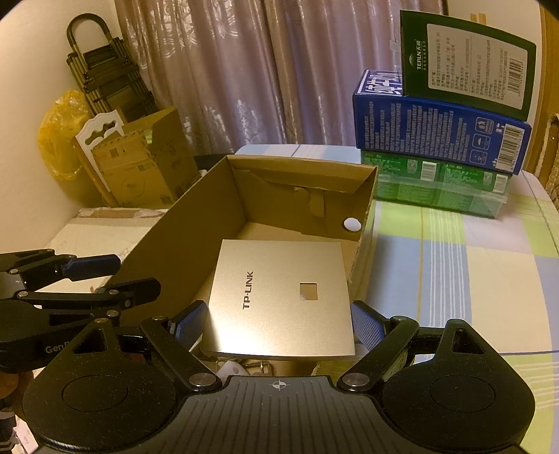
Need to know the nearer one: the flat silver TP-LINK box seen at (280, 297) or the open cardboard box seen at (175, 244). the flat silver TP-LINK box
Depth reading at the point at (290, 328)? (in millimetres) 129 millimeters
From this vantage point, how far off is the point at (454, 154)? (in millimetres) 304 millimeters
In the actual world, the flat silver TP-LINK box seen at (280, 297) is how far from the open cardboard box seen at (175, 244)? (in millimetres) 203 millimeters
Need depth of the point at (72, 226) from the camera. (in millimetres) 1130 millimeters
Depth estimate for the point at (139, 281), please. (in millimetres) 165 millimeters
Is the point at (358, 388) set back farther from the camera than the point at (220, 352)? no
